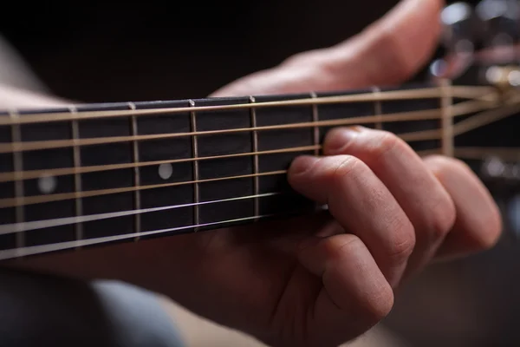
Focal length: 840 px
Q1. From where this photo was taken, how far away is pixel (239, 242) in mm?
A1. 385 mm

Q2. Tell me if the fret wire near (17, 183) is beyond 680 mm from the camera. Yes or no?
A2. no

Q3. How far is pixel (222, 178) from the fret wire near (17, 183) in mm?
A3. 82 mm

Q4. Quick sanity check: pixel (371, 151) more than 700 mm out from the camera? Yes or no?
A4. no

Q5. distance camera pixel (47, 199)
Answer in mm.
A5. 295 mm

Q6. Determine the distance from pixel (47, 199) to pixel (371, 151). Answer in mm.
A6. 147 mm

